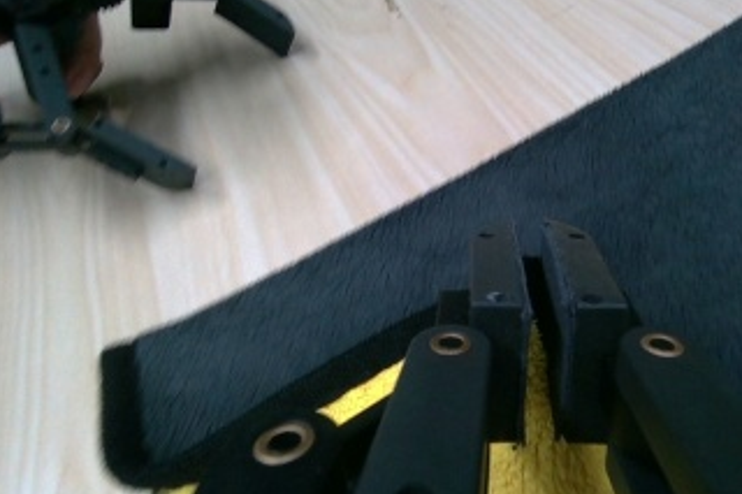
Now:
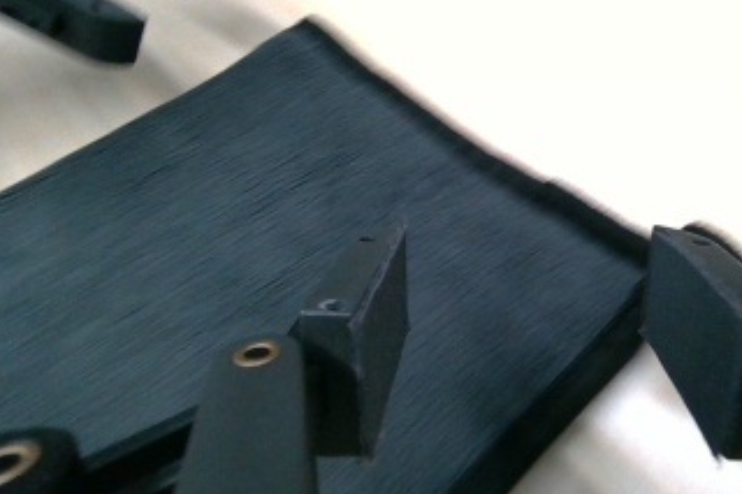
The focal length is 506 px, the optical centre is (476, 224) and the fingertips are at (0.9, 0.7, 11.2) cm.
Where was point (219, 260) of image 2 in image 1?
out of view
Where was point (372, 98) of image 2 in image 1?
out of view
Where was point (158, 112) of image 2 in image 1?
[660, 72]
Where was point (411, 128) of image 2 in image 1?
out of view
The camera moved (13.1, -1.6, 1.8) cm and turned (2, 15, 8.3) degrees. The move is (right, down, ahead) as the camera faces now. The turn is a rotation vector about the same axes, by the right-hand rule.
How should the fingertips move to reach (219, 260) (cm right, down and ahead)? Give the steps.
Match in image 1: out of view, so can't triangulate
Depth ≈ 16.0 cm
Right of the camera = (x − centre x) × depth ÷ focal length = (219 − 476) × 16.0 ÷ 506 = -8.1 cm
Down from the camera = (y − centre y) × depth ÷ focal length = (260 − 224) × 16.0 ÷ 506 = 1.1 cm
Offset = (right, down, depth) − fingertips = (-8.1, 1.1, 16.0) − (0.9, 0.7, 11.2) = (-9.0, 0.4, 4.8) cm
Would closing now pinch that exact spot? no
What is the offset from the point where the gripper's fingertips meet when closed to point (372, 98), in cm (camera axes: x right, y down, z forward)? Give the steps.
Match in image 1: out of view, so can't triangulate
Depth ≈ 19.3 cm
Right of the camera = (x − centre x) × depth ÷ focal length = (372 − 476) × 19.3 ÷ 506 = -4.0 cm
Down from the camera = (y − centre y) × depth ÷ focal length = (98 − 224) × 19.3 ÷ 506 = -4.8 cm
Offset = (right, down, depth) − fingertips = (-4.0, -4.8, 19.3) − (0.9, 0.7, 11.2) = (-4.9, -5.5, 8.1) cm
Would closing now pinch that exact spot? no
